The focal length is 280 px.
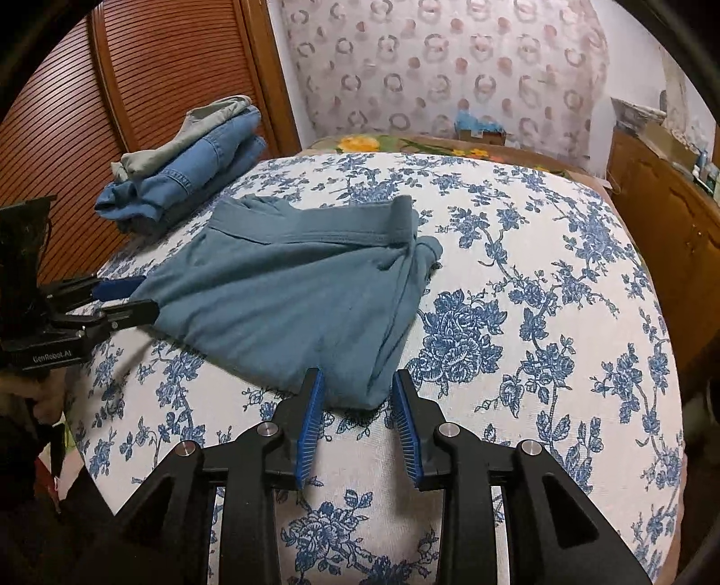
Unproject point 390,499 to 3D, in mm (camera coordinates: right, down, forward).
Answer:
(16, 80, 101)

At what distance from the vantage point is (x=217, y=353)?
162 millimetres

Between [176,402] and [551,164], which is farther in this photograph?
[551,164]

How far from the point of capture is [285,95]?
5.306 feet

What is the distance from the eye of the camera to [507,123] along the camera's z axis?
1.340 metres

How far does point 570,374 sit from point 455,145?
1.291 metres

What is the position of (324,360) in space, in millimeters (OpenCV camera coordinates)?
(-15, 24, 136)

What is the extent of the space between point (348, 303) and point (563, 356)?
5.09 inches

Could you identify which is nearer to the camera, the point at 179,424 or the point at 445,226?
the point at 179,424

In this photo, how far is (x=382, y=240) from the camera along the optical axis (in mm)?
190

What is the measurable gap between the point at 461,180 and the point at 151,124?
37.19 inches

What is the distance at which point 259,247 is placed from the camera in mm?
203

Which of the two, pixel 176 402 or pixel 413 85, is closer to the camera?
pixel 176 402

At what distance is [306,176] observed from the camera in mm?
339

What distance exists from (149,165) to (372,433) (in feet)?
1.247

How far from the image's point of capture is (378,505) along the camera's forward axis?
0.329 feet

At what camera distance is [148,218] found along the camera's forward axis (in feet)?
0.901

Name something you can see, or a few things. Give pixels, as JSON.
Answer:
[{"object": "slatted wooden door", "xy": [90, 113]}]
